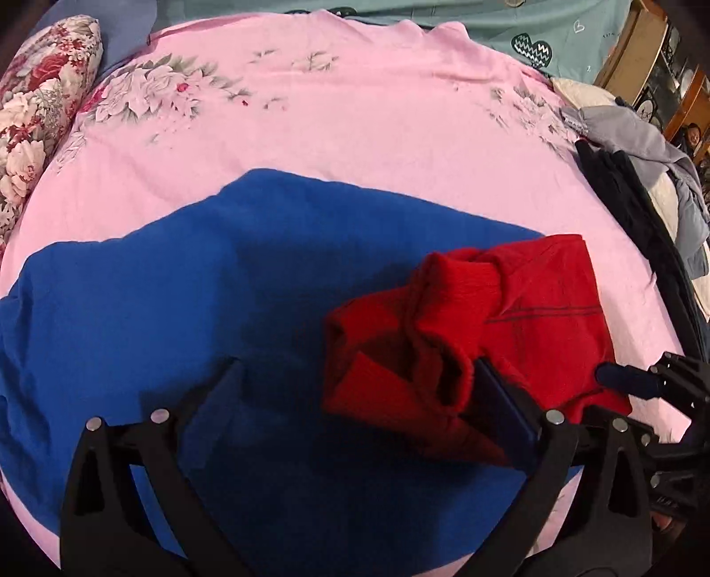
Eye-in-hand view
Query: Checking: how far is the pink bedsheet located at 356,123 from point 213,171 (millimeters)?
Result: 124 mm.
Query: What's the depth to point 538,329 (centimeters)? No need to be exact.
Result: 12 cm.
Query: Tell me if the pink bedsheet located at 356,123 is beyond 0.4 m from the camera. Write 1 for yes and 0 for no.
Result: 0
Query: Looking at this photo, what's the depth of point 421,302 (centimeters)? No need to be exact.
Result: 10 cm.
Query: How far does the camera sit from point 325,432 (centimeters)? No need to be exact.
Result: 10 cm.
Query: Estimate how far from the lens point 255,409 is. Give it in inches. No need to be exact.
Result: 4 in.
